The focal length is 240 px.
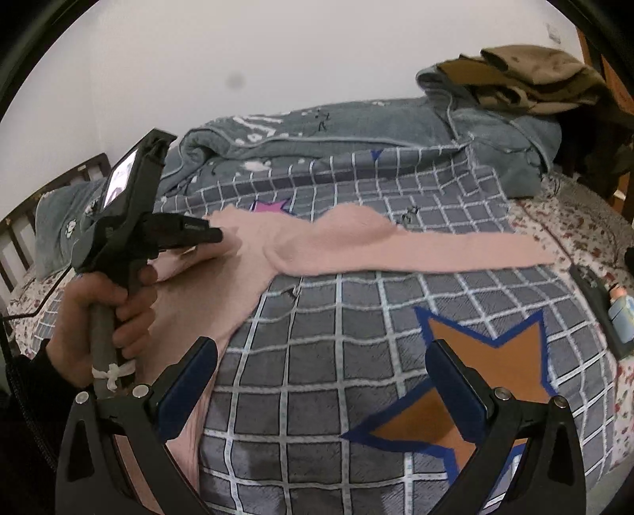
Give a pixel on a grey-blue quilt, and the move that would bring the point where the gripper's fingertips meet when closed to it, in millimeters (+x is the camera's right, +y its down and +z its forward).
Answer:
(337,127), offset (34, -352, 347)

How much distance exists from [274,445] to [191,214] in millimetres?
525

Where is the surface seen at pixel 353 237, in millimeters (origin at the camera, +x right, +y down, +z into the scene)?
(36, -37, 281)

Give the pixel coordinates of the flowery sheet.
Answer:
(575, 222)

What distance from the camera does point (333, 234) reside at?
0.281m

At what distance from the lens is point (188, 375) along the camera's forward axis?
0.077 metres

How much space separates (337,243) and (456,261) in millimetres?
138

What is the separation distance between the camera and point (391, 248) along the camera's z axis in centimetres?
27.4

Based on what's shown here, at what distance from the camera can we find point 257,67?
0.619 metres

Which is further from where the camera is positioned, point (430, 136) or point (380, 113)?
point (380, 113)

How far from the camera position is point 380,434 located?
5.02 inches

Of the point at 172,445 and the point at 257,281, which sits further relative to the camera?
the point at 257,281

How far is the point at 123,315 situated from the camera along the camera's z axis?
14.3cm

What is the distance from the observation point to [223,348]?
0.195m

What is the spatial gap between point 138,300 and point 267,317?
0.396ft

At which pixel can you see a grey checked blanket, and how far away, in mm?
(337, 325), 194 mm

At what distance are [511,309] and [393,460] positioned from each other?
161 mm

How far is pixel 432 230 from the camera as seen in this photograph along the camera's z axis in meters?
0.321

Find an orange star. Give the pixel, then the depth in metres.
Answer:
(468, 345), 0.155 metres

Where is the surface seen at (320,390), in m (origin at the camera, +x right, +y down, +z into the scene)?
(-0.001, 0.085, 0.157)

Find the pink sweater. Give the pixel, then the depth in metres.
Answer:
(238,269), 0.293 metres

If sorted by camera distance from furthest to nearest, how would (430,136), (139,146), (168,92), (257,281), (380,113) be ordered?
(168,92)
(380,113)
(430,136)
(257,281)
(139,146)
